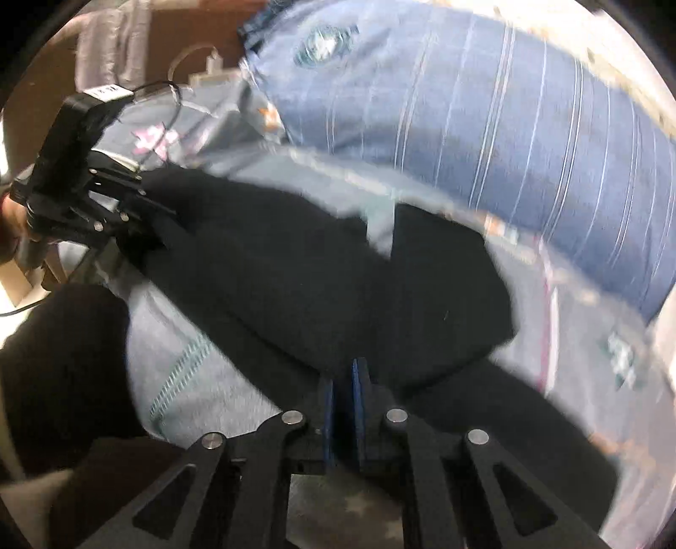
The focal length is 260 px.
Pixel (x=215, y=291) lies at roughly 6.7 inches from the camera.
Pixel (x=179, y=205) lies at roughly 8.5 inches from the camera.
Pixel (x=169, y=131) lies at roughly 12.8 inches from the camera.
